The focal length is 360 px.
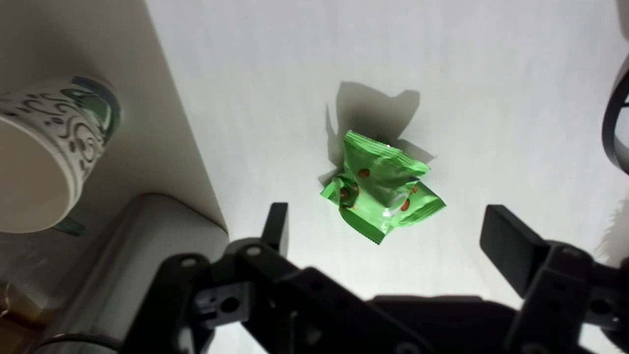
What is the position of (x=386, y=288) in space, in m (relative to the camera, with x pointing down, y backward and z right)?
(0.147, -0.482, 0.092)

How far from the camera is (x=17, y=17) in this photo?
0.286m

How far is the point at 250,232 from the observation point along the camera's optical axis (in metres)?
0.415

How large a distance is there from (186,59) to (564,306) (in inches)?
12.33

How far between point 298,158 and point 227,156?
0.232ft

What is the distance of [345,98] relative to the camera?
339 millimetres

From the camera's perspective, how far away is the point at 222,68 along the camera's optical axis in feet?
1.039

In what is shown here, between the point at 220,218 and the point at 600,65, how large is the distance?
40.8cm

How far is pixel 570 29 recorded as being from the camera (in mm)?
319

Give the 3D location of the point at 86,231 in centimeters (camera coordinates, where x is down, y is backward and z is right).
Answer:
(5.7, -39.1, -25.0)

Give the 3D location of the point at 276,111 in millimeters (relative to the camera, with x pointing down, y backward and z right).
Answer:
(-64, -341, -39)

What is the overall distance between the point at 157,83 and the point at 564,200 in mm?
458

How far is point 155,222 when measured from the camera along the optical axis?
349 millimetres

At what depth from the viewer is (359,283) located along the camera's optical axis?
0.473 meters

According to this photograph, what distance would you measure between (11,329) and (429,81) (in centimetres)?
54.1

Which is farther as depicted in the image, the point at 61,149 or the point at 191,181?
the point at 191,181

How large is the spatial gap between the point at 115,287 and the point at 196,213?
0.120 metres

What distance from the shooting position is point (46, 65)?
306 millimetres

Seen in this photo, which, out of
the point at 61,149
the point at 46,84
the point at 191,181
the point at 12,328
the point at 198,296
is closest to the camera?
the point at 198,296

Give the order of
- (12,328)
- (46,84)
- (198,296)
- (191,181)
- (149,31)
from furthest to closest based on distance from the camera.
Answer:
(12,328)
(191,181)
(149,31)
(46,84)
(198,296)

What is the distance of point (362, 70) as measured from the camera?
0.327 meters

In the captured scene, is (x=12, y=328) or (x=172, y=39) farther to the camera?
(x=12, y=328)

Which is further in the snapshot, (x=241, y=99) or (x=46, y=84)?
(x=241, y=99)
